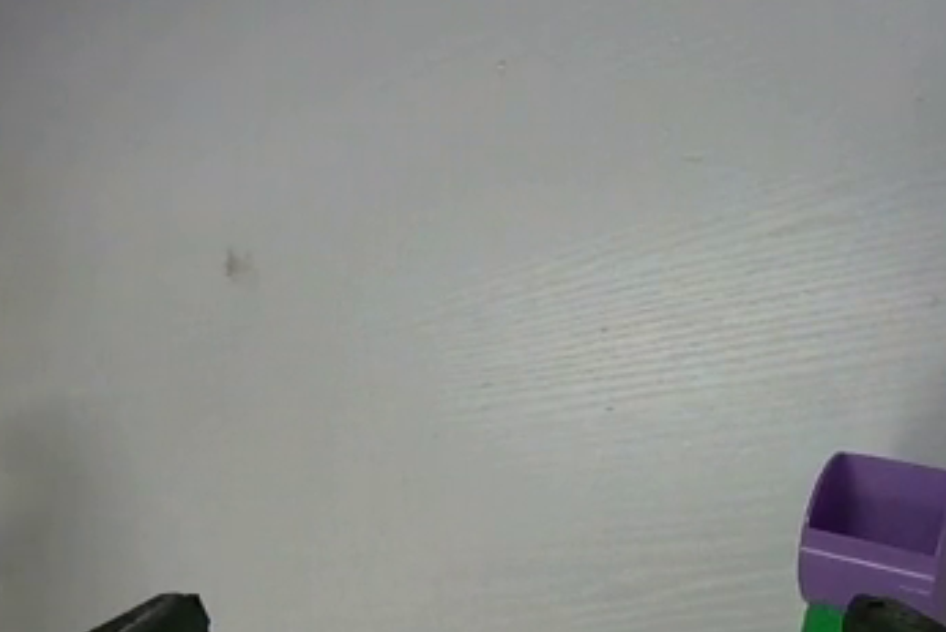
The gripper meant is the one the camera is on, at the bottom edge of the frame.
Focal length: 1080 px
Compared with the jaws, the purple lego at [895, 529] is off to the right.
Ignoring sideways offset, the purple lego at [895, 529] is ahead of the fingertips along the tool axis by 0.071 m.
